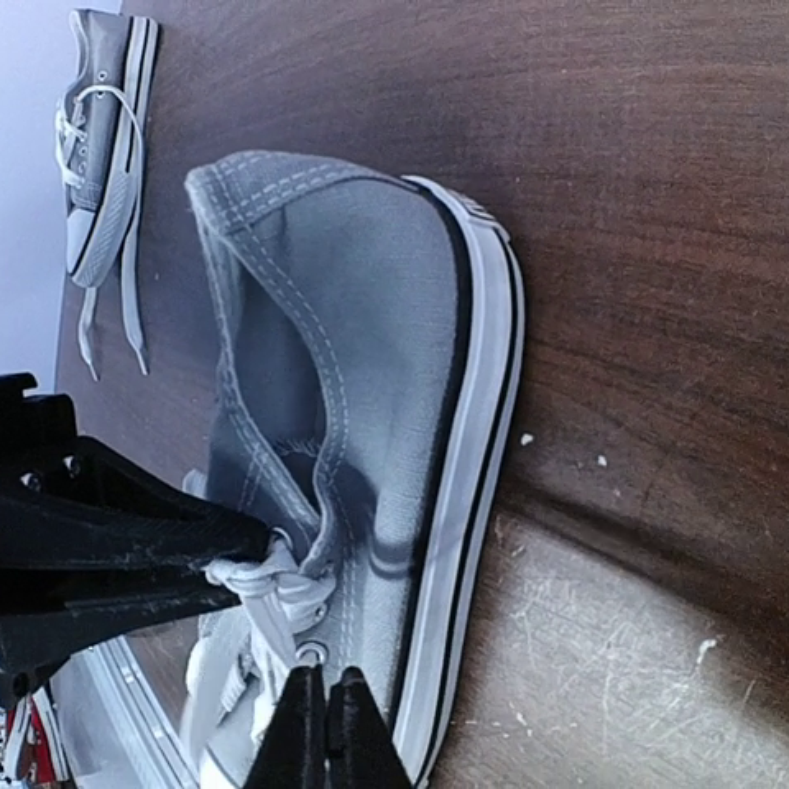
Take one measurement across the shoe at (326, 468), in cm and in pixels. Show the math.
Actual span ≈ 7.8 cm
Edge pixels: (209, 468), (498, 470)
Span in pixels = √((498 − 209)² + (470 − 468)²) = 289 px
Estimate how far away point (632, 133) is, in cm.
10.7
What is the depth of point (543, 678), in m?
0.122
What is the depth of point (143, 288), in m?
0.373
